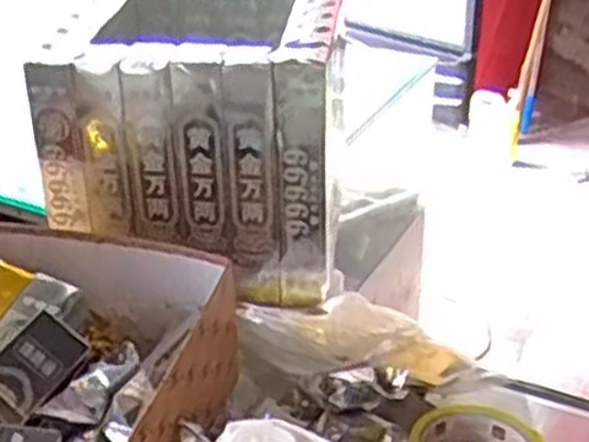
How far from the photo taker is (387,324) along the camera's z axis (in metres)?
0.771

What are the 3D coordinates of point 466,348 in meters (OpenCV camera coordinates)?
(0.375, 0.278, 2.105)

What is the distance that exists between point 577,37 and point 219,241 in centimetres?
189.3

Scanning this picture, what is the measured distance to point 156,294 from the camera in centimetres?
75.5

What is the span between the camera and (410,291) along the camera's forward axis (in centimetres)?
147.5

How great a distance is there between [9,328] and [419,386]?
311mm

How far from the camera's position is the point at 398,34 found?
2.480 m

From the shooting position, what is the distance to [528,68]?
2482 millimetres

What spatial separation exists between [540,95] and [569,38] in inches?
8.45

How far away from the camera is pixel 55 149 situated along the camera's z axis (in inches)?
30.58

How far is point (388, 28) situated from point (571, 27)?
45.2 centimetres

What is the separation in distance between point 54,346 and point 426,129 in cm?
209.2

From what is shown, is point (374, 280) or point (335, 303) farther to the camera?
point (374, 280)

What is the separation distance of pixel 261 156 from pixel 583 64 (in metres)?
1.954

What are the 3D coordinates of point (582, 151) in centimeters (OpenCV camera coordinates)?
(77.5, -18.8, 261.6)

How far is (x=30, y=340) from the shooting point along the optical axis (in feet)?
1.935

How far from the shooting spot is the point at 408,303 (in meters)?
1.487

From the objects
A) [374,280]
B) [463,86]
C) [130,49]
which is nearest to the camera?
[130,49]

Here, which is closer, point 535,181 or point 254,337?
point 254,337

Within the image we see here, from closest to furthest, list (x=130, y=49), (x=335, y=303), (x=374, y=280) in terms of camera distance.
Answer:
(x=130, y=49) < (x=335, y=303) < (x=374, y=280)

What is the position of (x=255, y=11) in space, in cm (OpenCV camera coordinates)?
(-3.7, -19.8, 89.3)

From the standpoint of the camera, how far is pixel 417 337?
766 mm

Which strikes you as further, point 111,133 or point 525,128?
point 525,128
